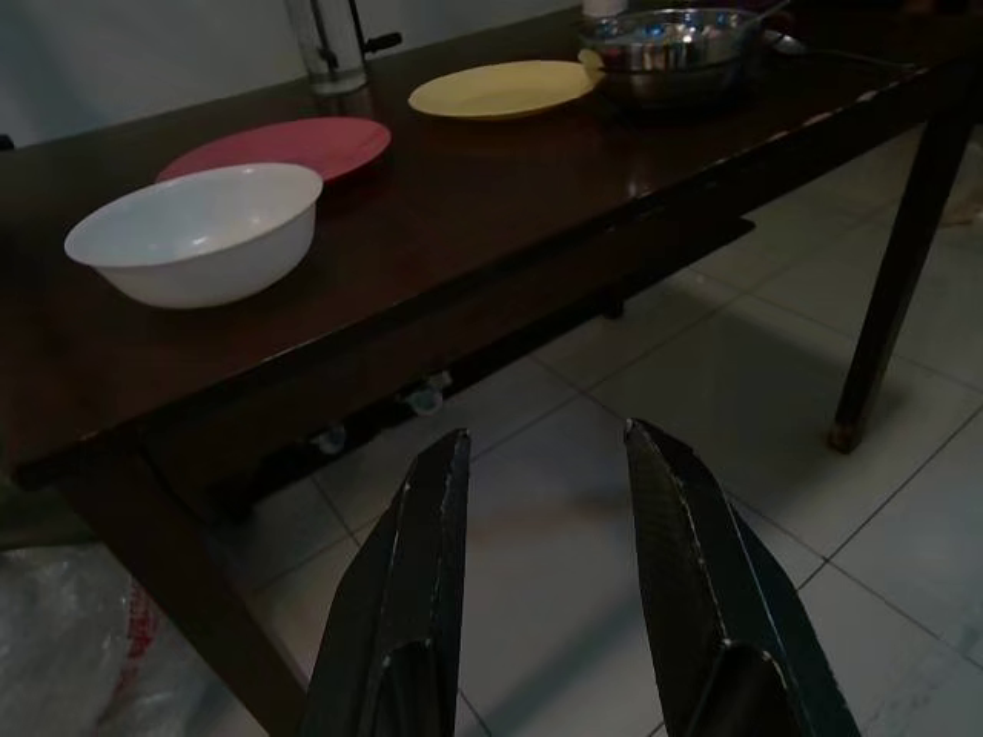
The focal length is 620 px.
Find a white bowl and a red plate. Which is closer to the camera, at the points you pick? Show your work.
White bowl: at (203, 238), depth ≈ 41.8 cm
Red plate: at (332, 146), depth ≈ 57.2 cm
Depths: 41.8 < 57.2
Closer: white bowl
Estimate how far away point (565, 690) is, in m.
0.818
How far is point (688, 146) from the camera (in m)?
0.487
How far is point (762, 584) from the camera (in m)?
0.072
